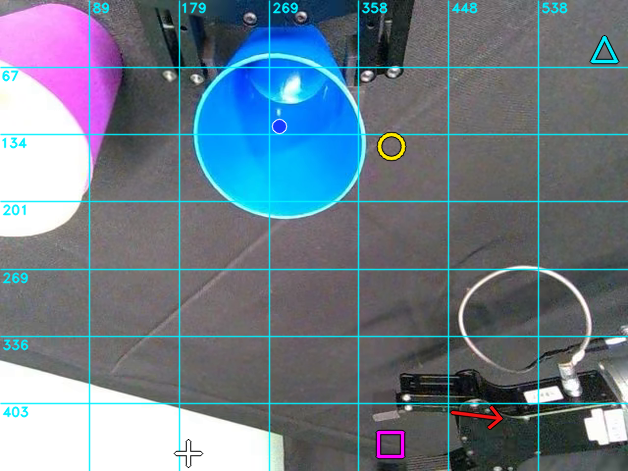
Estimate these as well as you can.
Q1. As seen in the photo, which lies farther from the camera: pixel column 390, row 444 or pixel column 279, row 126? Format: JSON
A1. {"value": "pixel column 390, row 444"}

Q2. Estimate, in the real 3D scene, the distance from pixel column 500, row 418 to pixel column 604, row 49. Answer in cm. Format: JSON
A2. {"value_cm": 22.7}

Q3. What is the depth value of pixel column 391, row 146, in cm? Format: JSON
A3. {"value_cm": 23.9}

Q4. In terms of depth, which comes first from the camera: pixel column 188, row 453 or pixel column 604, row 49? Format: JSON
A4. {"value": "pixel column 604, row 49"}

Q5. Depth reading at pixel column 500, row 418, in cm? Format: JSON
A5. {"value_cm": 24.7}

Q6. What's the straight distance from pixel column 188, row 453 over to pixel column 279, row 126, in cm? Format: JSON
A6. {"value_cm": 74.2}

